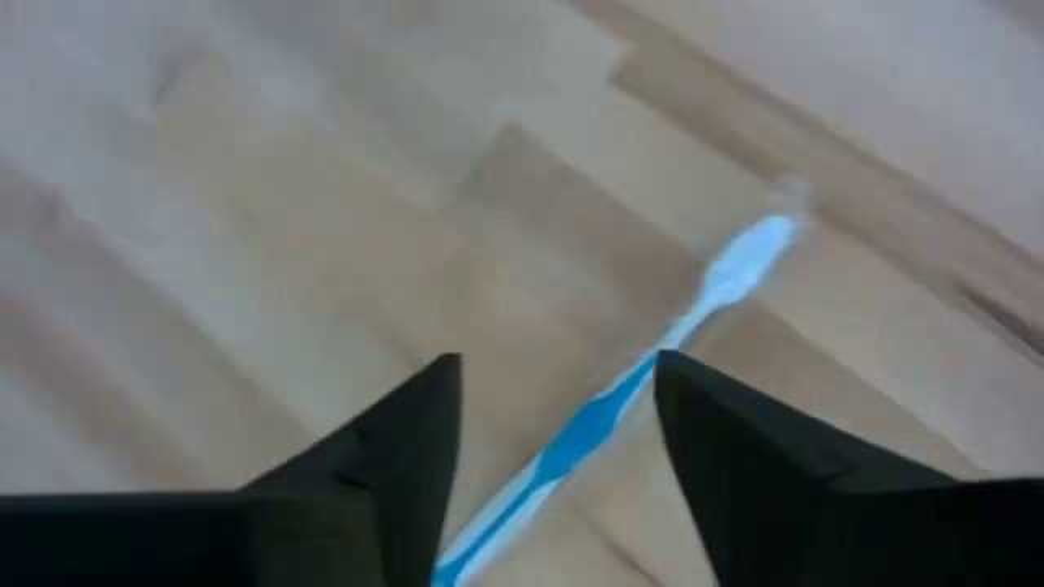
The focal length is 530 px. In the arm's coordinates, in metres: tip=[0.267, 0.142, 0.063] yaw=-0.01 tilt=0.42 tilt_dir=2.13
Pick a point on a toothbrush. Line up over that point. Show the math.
Toothbrush: at (734, 274)
Where the gripper would land: (601, 340)
Offset right in the image ~ 0.044 m
Offset up in the image ~ 0.022 m
Image right, in the arm's axes = (cos(yaw), sin(yaw)) = (cos(-0.01), sin(-0.01)) = (1.000, -0.010)
Image up, in the arm's axes = (-sin(yaw), cos(yaw)) = (0.010, 1.000)
Move = offset right * image right + offset up * image up = 0.044 * (1.000, -0.010) + 0.022 * (0.010, 1.000) = (0.044, 0.022) m
Target = tip + move = (0.267, 0.142) + (0.044, 0.022) = (0.311, 0.164) m
Length of the move = sqrt(0.044**2 + 0.022**2) = 0.049 m
Lined up to begin with (within 0.02 m)? 0.049 >= 0.02, so no
